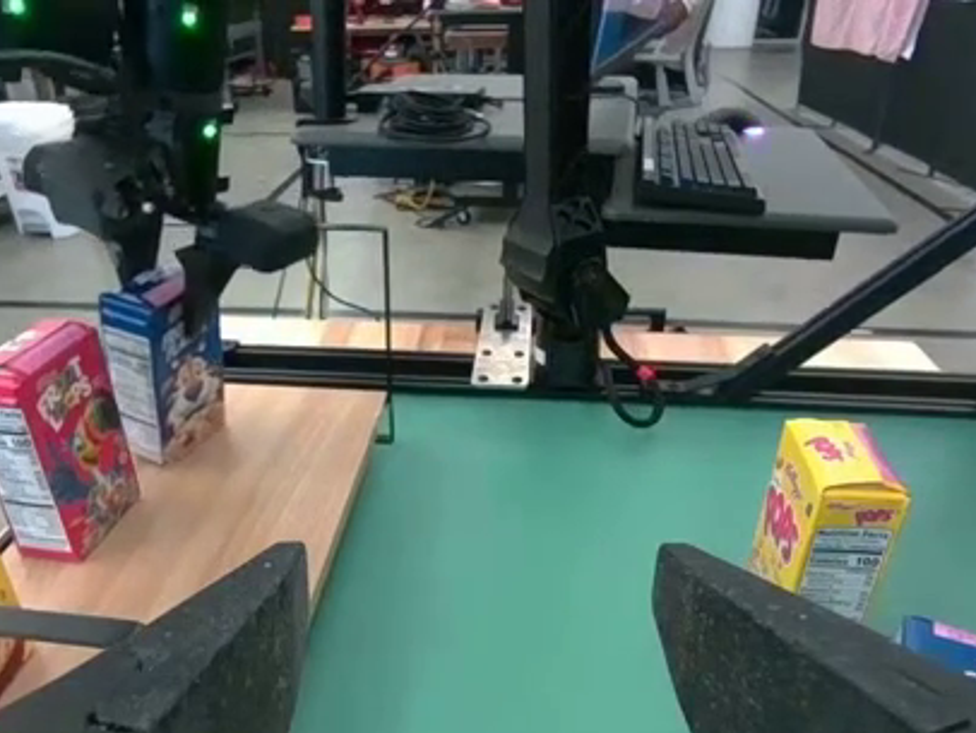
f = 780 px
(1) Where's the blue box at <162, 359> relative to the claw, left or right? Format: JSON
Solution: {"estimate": "left"}
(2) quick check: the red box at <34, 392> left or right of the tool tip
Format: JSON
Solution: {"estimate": "left"}
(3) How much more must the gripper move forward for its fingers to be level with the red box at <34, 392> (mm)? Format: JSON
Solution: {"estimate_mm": 293}
